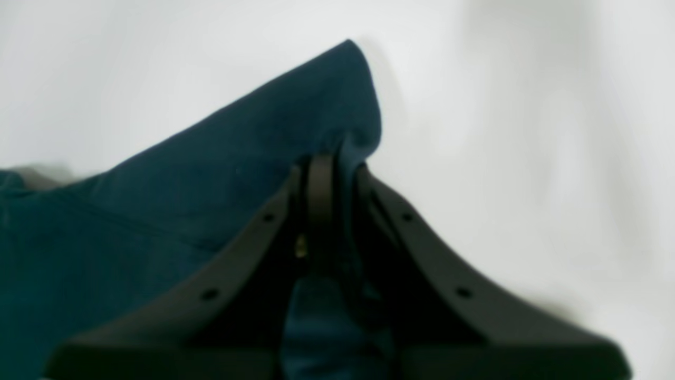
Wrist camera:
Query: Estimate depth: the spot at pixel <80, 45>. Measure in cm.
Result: 19.2 centimeters
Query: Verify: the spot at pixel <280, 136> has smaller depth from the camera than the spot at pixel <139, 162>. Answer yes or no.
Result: yes
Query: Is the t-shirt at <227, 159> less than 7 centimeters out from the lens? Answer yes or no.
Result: no
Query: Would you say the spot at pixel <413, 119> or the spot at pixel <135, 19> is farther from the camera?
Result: the spot at pixel <135, 19>
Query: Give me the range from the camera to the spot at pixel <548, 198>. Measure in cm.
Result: 11.5 centimeters
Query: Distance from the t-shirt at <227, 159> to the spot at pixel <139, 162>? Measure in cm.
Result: 5.7 centimeters
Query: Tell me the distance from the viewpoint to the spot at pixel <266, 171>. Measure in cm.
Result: 14.0 centimeters
